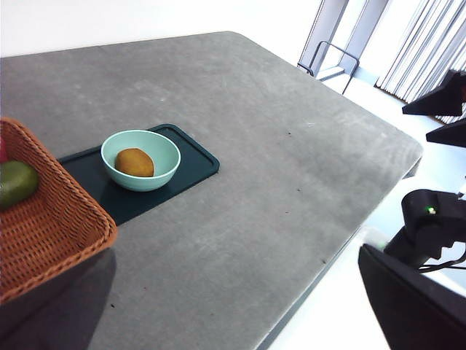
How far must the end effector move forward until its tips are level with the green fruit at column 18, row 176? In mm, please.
297 millimeters or so.
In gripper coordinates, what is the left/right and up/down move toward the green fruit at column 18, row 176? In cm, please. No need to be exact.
Go 29 centimeters left and 8 centimeters down.
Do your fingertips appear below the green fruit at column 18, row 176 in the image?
Yes.
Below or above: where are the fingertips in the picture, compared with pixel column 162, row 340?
The fingertips appear above pixel column 162, row 340 in the picture.
